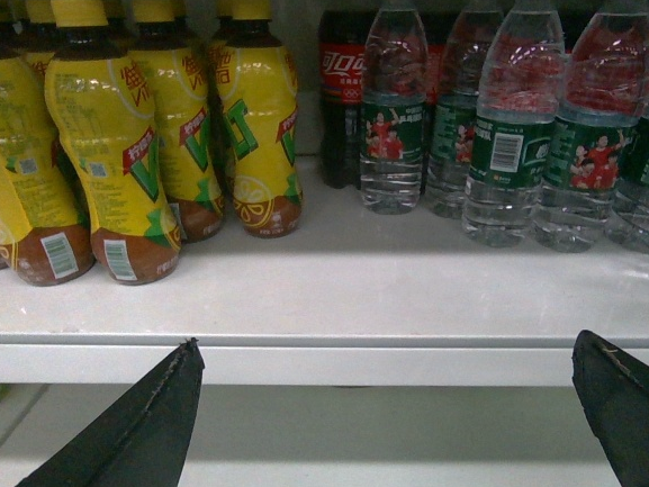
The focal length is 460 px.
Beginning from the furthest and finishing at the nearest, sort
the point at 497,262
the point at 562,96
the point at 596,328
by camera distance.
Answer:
the point at 497,262
the point at 562,96
the point at 596,328

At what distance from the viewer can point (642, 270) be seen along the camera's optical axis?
1.223 ft

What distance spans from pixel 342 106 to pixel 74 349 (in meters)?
0.33

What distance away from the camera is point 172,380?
0.08 metres

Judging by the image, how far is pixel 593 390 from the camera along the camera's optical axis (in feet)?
0.29

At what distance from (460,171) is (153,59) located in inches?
11.16

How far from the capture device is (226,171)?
42.8 centimetres

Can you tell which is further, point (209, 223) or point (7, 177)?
point (209, 223)

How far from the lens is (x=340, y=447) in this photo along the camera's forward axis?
20.38 inches

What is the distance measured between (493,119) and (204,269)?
0.27 meters

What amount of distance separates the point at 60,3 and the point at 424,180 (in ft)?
1.12

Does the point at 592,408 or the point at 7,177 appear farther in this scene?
the point at 7,177

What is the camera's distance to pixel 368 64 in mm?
418

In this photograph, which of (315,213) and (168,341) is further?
(315,213)

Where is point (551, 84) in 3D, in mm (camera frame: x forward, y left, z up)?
(348, -176, 123)

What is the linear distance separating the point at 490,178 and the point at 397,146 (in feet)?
0.32

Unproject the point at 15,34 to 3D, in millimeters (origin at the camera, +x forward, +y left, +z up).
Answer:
(377, 246, 167)

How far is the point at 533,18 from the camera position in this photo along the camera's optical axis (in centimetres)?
33.8

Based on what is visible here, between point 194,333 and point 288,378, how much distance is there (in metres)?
0.07

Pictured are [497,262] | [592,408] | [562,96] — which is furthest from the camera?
[497,262]

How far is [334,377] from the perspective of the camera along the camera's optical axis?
31.2cm

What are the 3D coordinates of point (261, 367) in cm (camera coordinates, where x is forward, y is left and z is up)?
(31.2, 4.3, -8.6)

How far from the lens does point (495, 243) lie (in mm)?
411
